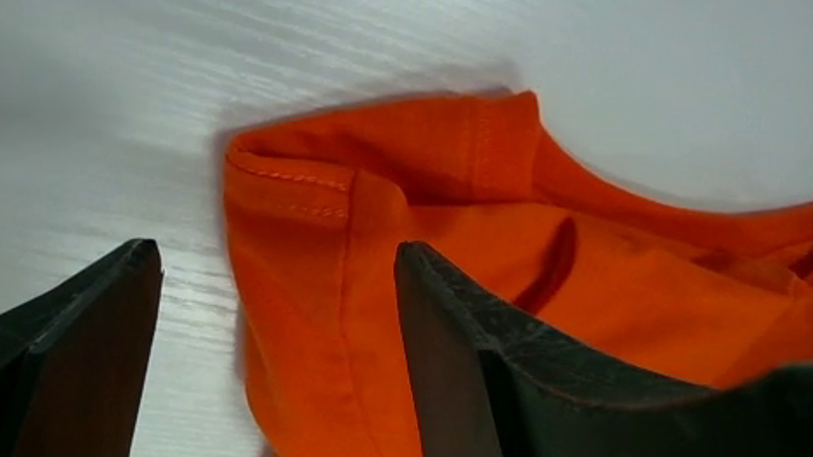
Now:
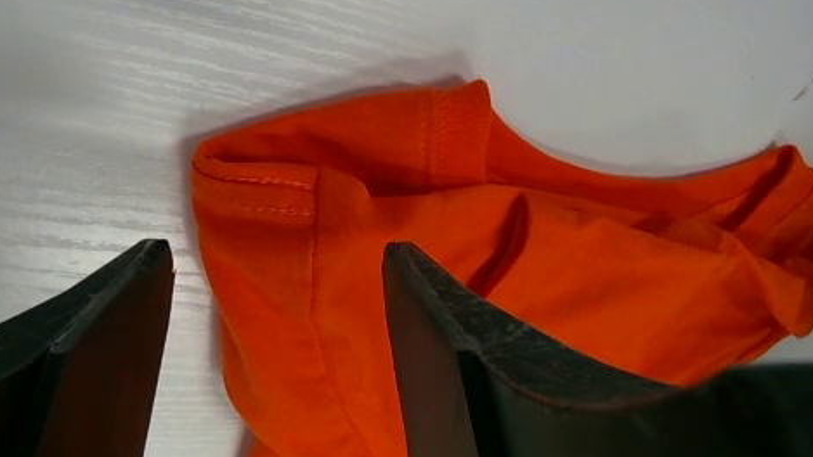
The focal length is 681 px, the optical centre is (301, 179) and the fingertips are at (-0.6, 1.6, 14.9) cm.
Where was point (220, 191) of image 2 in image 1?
[252, 186]
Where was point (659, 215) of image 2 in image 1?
[720, 252]
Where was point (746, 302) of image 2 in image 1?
out of view
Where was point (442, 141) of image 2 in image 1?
[487, 152]
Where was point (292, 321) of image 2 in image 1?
[319, 330]
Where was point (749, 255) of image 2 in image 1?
out of view
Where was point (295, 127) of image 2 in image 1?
[333, 127]
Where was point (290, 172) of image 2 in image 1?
[325, 171]
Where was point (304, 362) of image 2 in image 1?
[330, 377]
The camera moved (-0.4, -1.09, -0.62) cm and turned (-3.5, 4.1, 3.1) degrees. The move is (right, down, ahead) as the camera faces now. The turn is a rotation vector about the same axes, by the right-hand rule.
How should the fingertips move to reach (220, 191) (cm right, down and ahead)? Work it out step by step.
Same point in image 1: (252, 186)
Lens distortion: small
Corrected for the turn = (252, 186) rotated by (3.5, -4.1, -3.1) degrees = (202, 148)
Shift in y = 148 - 191 = -43 px
Pixels from centre = 148 - 179 = -31 px
Depth = (focal length * move down - pixels from centre * move ahead) / shift = (681 * (-1.09) - (-31) * (-0.62)) / (-43) = (-742.29 - 19.22) / (-43) = -761.51 / (-43) = 17.7 cm
Right of the camera = (x - centre x) * depth / focal length = (220 - 301) * 17.7 / 681 = -2.1 cm
Down from the camera = (y - centre y) * depth / focal length = (191 - 179) * 17.7 / 681 = 0.3 cm
From the fingertips = (right, down, depth) - fingertips = (-2.1, 0.3, 17.7) - (-0.6, 1.6, 14.9) = (-1.5, -1.3, 2.8) cm
Between the fingers? no
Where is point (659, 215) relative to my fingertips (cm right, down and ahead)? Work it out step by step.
Same point in image 1: (720, 252)
Lens distortion: small
Corrected for the turn = (720, 252) rotated by (3.5, -4.1, -3.1) degrees = (656, 188)
Shift in y = 188 - 215 = -27 px
Pixels from centre = 188 - 179 = 9 px
Depth = (focal length * move down - pixels from centre * move ahead) / shift = (681 * (-1.09) - 9 * (-0.62)) / (-27) = (-742.29 - (-5.58)) / (-27) = -736.71 / (-27) = 27.3 cm
Right of the camera ≈ 14.5 cm
Down from the camera ≈ 1.5 cm
From the fingertips = (right, down, depth) - fingertips = (14.5, 1.5, 27.3) - (-0.6, 1.6, 14.9) = (15.1, -0.1, 12.4) cm
Between the fingers? no
